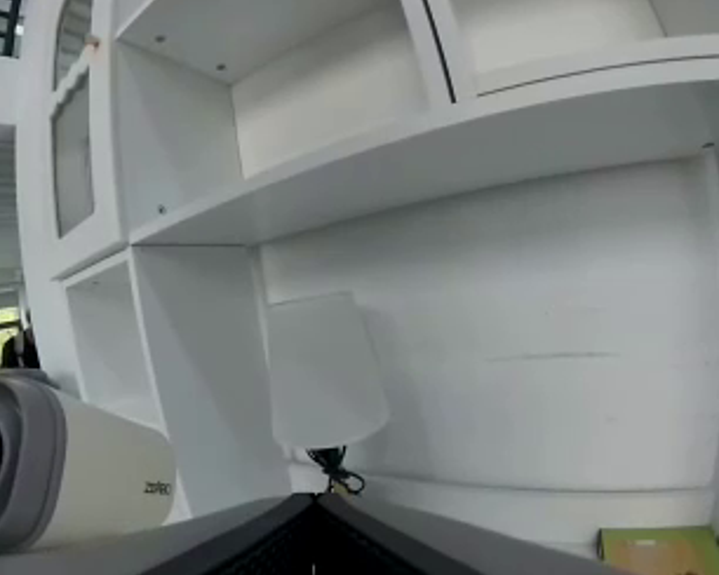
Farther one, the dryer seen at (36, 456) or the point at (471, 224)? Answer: the point at (471, 224)
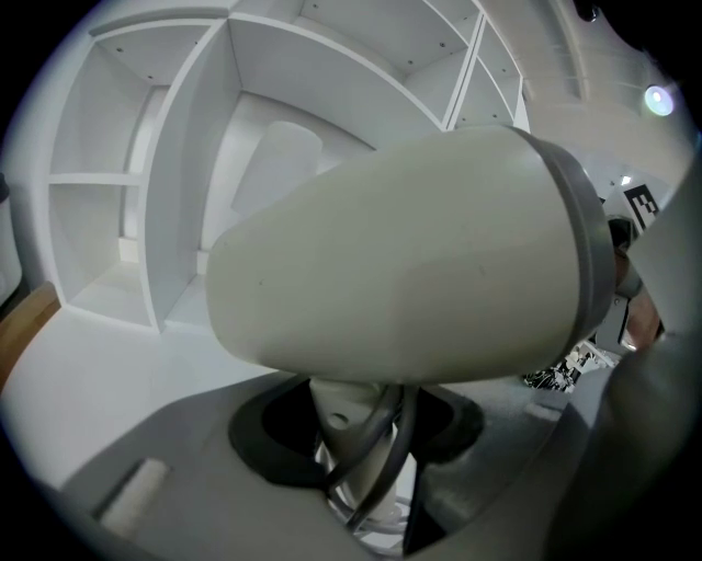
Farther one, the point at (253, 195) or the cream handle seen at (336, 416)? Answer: the point at (253, 195)
